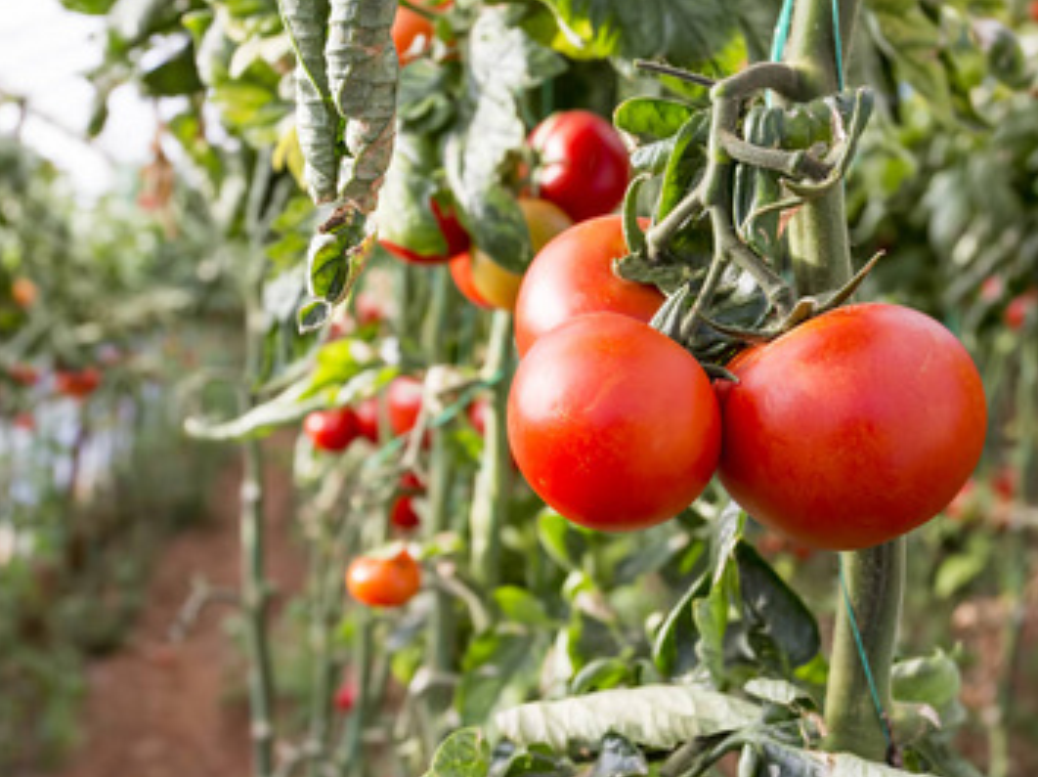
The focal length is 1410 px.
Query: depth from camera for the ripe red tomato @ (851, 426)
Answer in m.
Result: Approx. 0.362 m
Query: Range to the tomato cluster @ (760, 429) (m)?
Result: Approx. 0.371 m
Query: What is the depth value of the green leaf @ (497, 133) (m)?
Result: Approx. 0.521 m
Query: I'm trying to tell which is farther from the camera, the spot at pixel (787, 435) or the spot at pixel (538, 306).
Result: The spot at pixel (538, 306)
